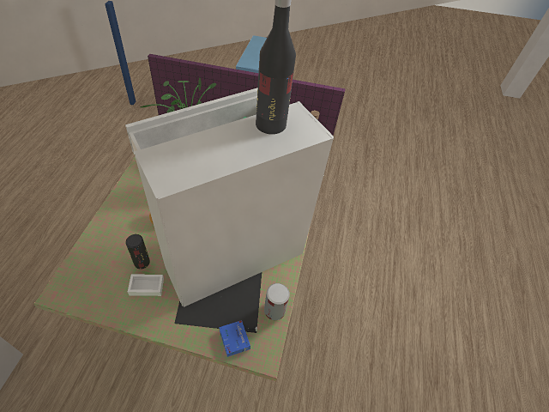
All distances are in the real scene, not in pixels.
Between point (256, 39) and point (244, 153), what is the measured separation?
1.675 meters

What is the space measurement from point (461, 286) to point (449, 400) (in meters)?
0.667

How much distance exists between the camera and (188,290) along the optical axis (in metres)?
1.096

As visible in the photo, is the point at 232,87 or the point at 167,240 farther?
the point at 232,87

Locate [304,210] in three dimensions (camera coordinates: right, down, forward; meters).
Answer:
(0.083, 0.013, 1.106)

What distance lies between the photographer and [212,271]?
1088mm

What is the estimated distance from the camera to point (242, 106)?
3.413 feet

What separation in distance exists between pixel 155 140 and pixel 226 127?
0.201 m

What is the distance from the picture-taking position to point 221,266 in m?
1.095

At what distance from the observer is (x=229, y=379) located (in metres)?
1.841

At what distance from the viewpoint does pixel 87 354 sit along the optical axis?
184.1 cm

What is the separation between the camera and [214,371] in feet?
6.099

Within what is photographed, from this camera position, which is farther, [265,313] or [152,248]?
[152,248]

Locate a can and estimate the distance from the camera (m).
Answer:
(137, 251), 1.141 m

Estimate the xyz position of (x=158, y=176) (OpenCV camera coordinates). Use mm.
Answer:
(-251, -64, 798)

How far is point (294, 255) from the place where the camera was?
1.298 m

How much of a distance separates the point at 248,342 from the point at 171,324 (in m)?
0.241

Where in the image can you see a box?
(234,338)

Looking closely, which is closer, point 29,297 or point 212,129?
point 212,129

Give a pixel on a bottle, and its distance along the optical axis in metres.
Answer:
(275,73), 0.789 metres
